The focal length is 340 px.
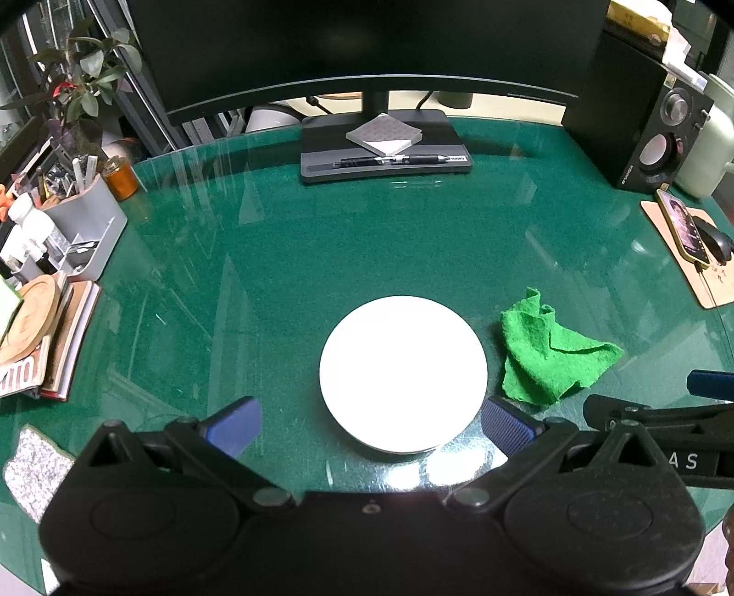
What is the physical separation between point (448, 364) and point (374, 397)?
5.4 cm

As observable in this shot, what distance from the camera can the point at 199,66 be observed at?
0.265 meters

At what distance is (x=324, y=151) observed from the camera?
41.4 centimetres

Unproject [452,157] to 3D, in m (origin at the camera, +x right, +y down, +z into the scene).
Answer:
(0.105, -0.216, 0.410)

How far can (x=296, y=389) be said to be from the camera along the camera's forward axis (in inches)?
10.68

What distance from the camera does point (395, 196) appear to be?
1.272ft

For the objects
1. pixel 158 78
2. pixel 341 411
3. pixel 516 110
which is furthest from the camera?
pixel 516 110

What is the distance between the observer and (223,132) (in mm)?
1297

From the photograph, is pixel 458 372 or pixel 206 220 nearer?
pixel 458 372

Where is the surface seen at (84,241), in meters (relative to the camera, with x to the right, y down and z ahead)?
(-0.394, -0.108, 0.335)

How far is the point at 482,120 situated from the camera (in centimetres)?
49.7

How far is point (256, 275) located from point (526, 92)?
0.399 metres

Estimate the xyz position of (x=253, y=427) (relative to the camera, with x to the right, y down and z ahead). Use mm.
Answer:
(-47, 42, 126)

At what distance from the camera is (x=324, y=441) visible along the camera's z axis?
0.822 feet

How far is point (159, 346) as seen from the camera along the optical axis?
29.1 cm

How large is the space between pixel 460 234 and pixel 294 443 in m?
0.269

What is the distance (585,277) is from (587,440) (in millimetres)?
319

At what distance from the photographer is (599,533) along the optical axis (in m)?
0.042

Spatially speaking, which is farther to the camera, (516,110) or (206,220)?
(516,110)

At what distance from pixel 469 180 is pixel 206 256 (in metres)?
0.336

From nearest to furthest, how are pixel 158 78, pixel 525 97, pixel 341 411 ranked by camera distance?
pixel 341 411 < pixel 158 78 < pixel 525 97

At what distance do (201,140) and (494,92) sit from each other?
1.206 m

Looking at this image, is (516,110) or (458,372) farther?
(516,110)
